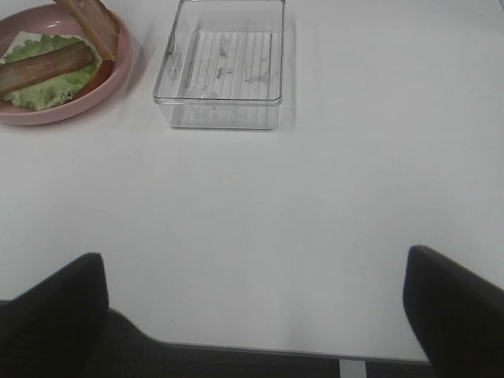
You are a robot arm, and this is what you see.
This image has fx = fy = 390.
Q1. After going 14 cm forward, am I still short of the lettuce?
a: Yes b: No
A1. a

Q2. If the gripper were to line up with the lettuce, would it shift left or right?
a: left b: right
A2. a

